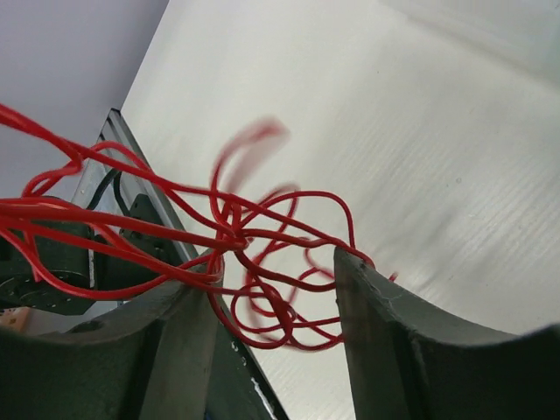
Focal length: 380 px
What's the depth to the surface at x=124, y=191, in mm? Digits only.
486

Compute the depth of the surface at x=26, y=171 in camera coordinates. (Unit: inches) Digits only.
22.7

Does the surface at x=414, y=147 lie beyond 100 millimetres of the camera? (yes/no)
yes

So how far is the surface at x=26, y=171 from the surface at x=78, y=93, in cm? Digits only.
14.7

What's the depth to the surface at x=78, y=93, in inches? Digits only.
21.7

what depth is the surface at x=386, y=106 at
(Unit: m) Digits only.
0.240

